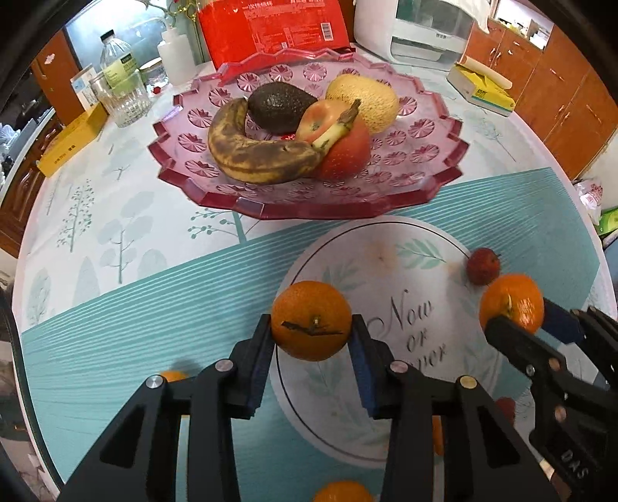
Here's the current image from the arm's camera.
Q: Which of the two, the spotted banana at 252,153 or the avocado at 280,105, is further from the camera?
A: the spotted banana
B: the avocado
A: B
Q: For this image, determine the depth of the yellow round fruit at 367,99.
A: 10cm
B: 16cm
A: B
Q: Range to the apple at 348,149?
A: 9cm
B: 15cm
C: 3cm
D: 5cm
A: B
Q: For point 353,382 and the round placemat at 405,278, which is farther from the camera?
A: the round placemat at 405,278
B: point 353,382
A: A
